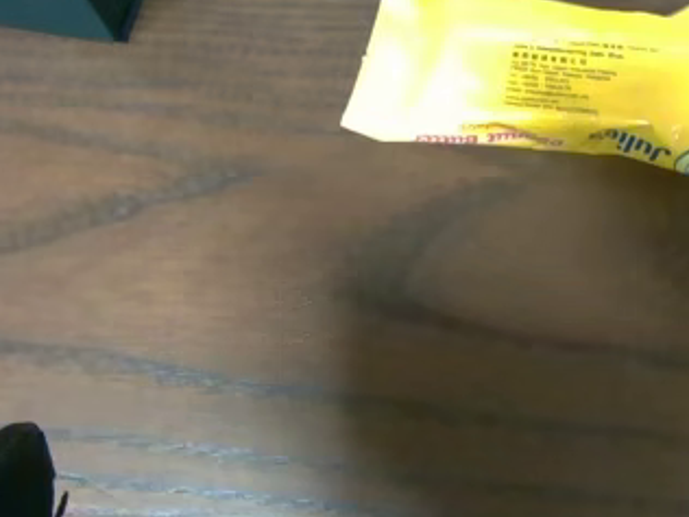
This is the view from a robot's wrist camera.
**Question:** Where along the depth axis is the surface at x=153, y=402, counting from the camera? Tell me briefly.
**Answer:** The estimated depth of the surface at x=153, y=402 from the camera is 20 cm.

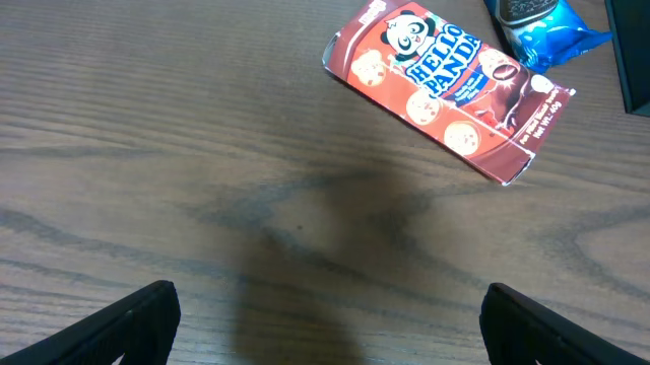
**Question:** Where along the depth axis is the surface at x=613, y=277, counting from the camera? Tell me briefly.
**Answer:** The estimated depth of the surface at x=613, y=277 from the camera is 20 cm.

